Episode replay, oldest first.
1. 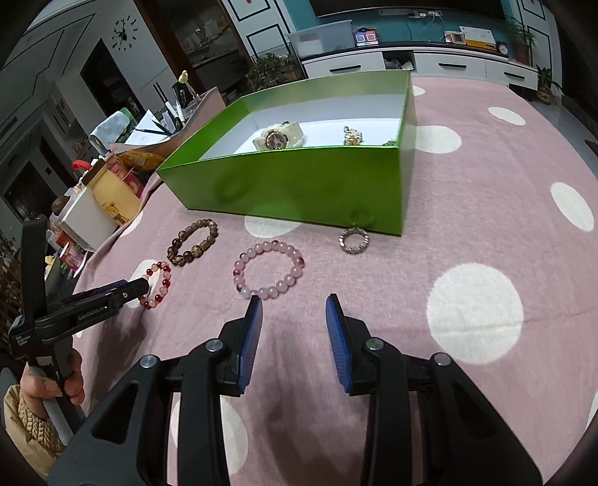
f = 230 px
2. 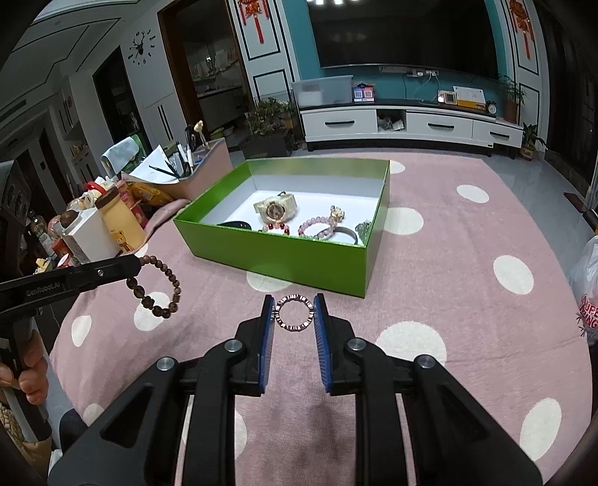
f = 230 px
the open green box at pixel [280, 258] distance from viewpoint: 9.7 inches
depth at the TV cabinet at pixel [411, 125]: 57.3 inches
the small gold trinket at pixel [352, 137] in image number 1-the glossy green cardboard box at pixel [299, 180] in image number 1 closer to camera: the glossy green cardboard box
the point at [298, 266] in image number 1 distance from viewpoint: 6.6 inches
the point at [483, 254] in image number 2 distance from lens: 9.1 inches
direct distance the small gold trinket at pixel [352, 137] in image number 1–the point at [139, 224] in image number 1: 14.2 inches
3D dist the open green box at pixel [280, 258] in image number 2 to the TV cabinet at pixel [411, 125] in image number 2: 70.0 inches
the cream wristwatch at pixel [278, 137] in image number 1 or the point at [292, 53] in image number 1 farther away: the point at [292, 53] in image number 1
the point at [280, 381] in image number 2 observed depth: 7.2 inches
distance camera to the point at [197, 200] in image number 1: 10.1 inches
